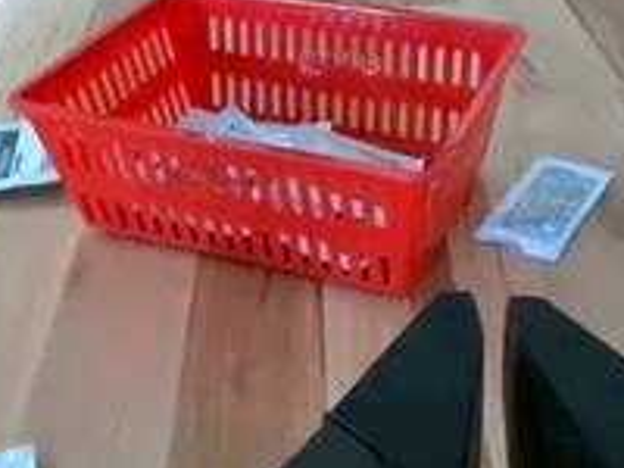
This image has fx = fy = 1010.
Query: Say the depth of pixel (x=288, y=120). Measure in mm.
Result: 431
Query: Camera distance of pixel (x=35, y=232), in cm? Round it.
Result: 39
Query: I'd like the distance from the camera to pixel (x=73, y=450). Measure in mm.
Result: 293
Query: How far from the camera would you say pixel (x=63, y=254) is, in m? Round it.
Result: 0.37
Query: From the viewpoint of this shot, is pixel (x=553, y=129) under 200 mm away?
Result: nope
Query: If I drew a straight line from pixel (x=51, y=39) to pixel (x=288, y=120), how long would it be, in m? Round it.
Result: 0.17
